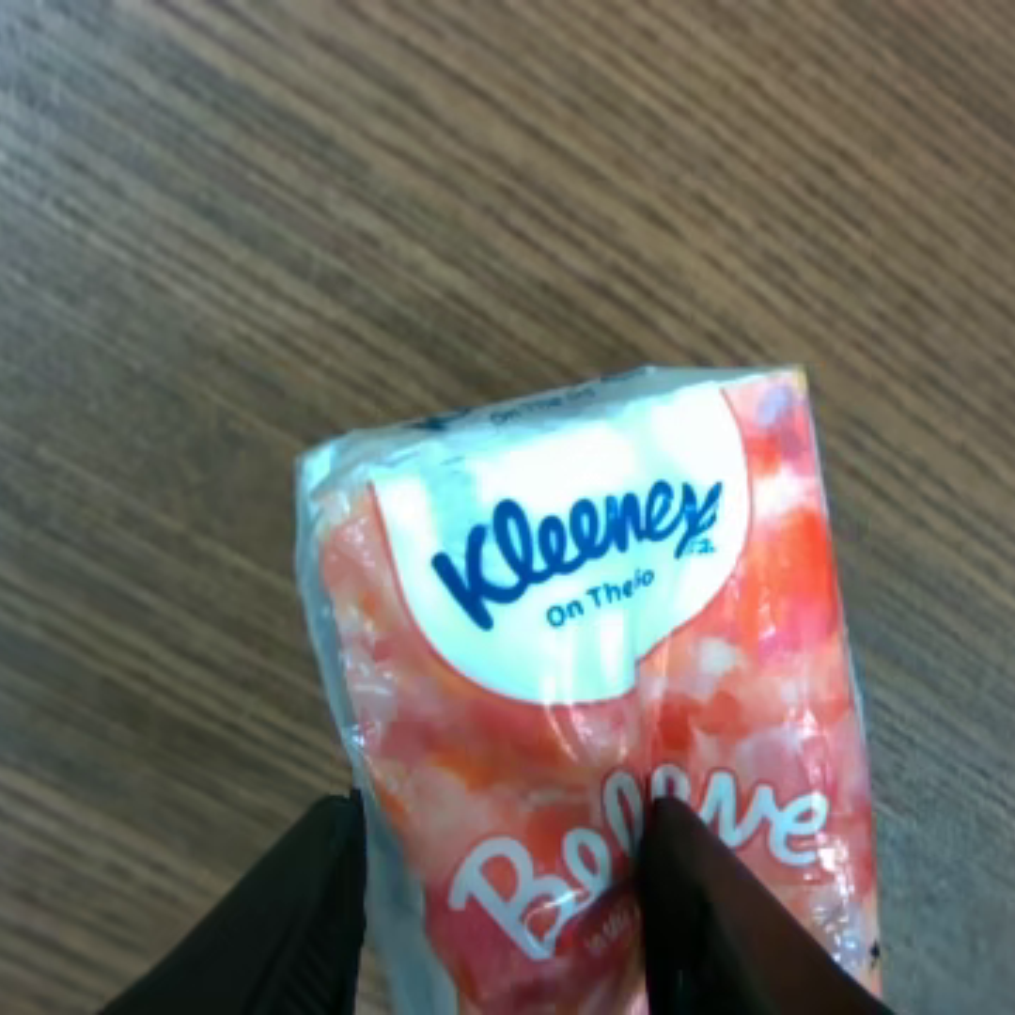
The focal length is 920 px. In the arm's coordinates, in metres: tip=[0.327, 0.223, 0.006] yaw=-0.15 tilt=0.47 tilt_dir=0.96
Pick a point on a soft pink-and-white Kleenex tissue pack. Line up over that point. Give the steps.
Soft pink-and-white Kleenex tissue pack: pixel (593, 678)
Where the gripper would land: (499, 841)
Gap right in the image ~ 0.005 m
Gap up in the image ~ 0.019 m
Image right, in the arm's axes = (cos(yaw), sin(yaw)) = (cos(-0.15), sin(-0.15)) = (0.989, -0.149)
Image up, in the arm's axes = (-sin(yaw), cos(yaw)) = (0.149, 0.989)
Move = gap right * image right + gap up * image up = 0.005 * (0.989, -0.149) + 0.019 * (0.149, 0.989) = (0.008, 0.018) m
Goal = tip + move = (0.327, 0.223) + (0.008, 0.018) = (0.335, 0.241) m
Length of the move = sqrt(0.008**2 + 0.018**2) = 0.01970 m
Lined up to begin with (within 0.02 m)? 0.01970 < 0.02, so yes
